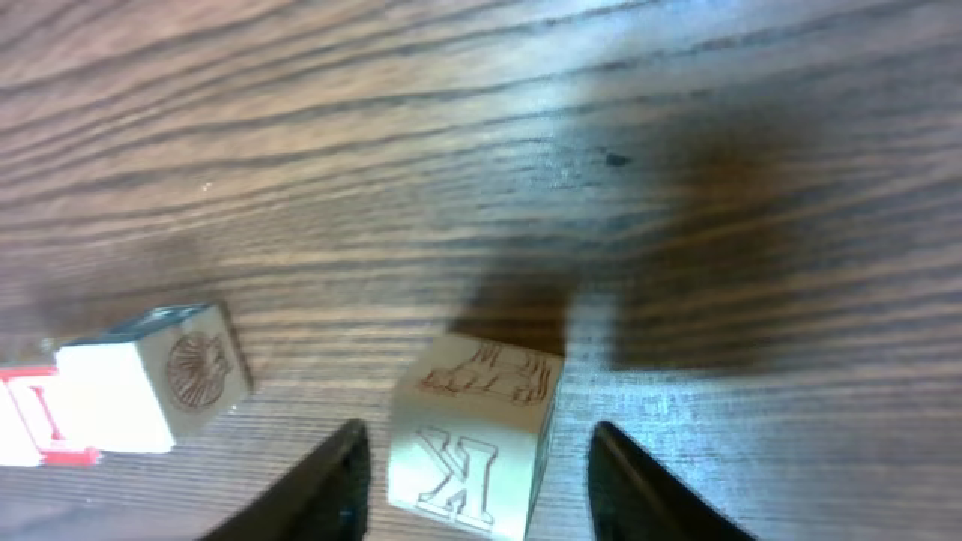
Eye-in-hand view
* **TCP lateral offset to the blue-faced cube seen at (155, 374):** left: 3.2 inches
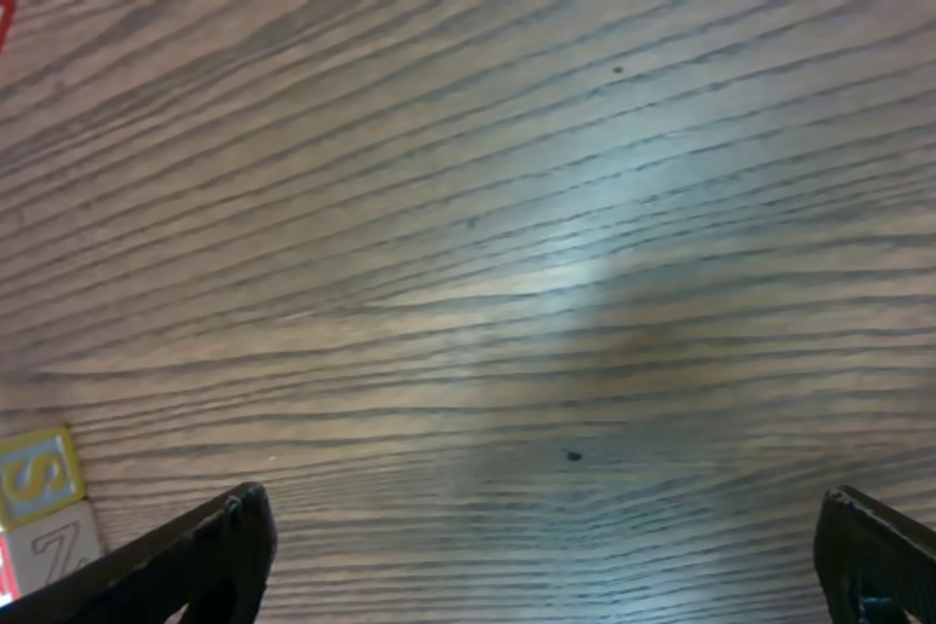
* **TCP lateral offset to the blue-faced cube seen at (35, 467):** left: 7.1 inches
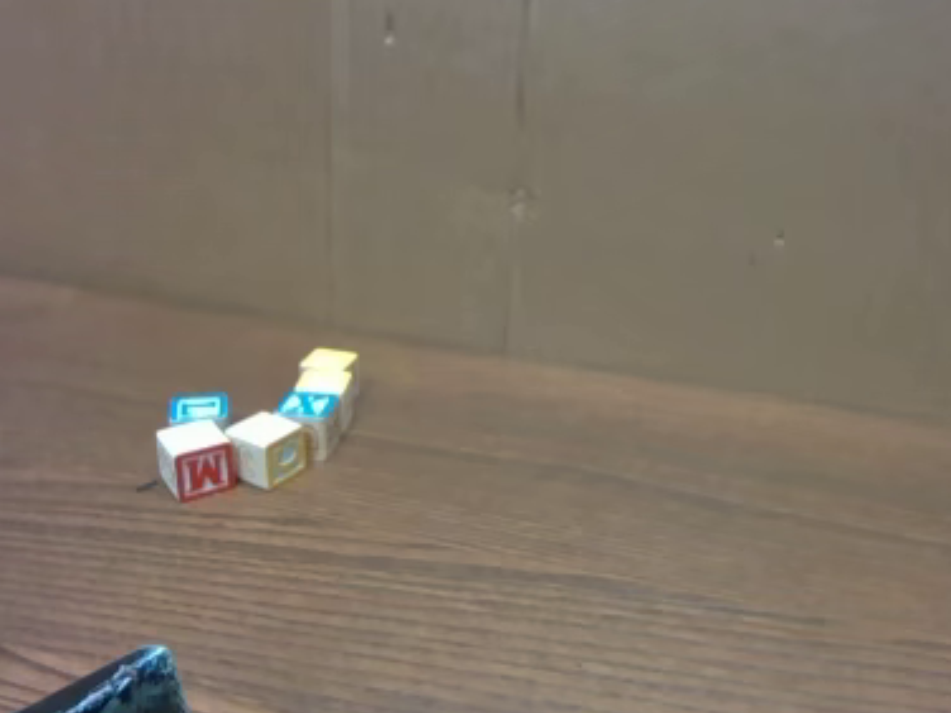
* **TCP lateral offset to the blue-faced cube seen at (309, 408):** left: 6.2 inches
